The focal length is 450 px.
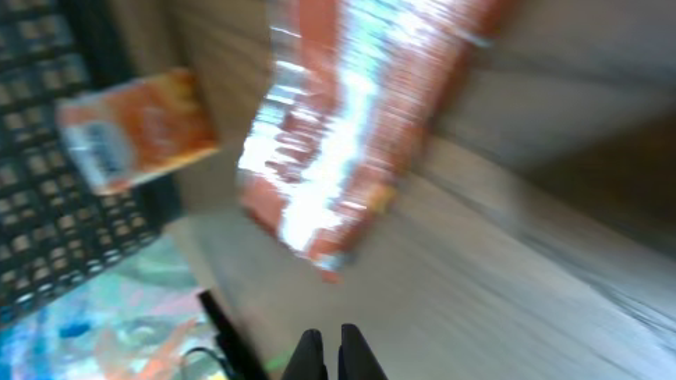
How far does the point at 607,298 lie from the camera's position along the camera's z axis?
82 mm

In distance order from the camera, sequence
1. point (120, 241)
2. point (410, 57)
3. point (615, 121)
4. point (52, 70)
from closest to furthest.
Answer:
point (615, 121) → point (410, 57) → point (52, 70) → point (120, 241)

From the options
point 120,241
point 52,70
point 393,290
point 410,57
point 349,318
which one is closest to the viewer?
point 410,57

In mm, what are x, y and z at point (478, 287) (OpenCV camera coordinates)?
(35, 24, 112)

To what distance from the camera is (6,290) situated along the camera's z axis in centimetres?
44.0

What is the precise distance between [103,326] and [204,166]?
95.0 centimetres

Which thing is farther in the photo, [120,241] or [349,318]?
[120,241]

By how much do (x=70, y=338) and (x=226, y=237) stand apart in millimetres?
922

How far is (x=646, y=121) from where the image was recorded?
6.5 cm

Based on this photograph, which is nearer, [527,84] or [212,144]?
[527,84]

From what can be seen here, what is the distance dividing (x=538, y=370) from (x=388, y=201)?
0.06 m

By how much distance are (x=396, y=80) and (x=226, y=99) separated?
0.14 meters

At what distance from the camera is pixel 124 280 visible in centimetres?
107.1

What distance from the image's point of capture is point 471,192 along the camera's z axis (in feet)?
0.33

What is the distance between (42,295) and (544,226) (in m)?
0.53

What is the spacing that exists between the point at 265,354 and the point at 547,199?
421mm

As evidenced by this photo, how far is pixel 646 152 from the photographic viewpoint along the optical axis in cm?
6.7

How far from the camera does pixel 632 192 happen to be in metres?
0.07

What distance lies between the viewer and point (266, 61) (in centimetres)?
16.6

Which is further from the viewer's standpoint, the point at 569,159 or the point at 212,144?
the point at 212,144

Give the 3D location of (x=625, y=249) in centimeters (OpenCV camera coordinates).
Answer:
(4.7, 1.0, 7.6)

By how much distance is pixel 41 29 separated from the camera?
1.317 ft

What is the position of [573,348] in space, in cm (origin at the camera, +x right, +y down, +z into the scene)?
(4.8, 3.3, 9.3)
